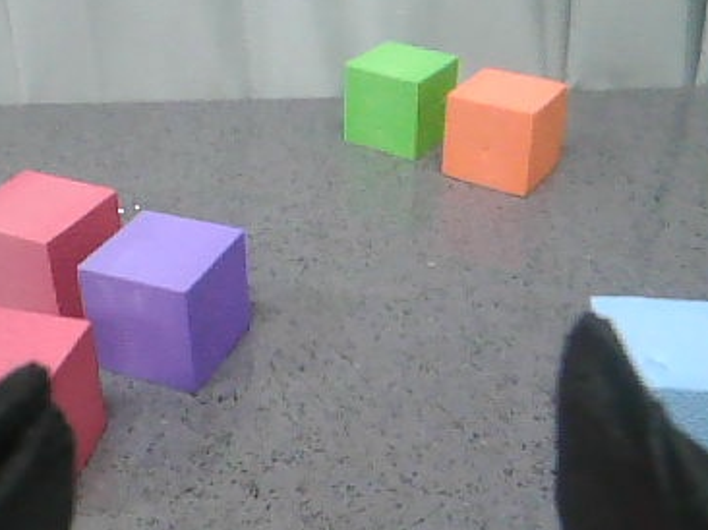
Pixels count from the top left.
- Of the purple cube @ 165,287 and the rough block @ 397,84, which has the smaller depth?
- The purple cube
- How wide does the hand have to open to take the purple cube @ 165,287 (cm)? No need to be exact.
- 9 cm
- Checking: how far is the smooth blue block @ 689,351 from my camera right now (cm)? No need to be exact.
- 39 cm
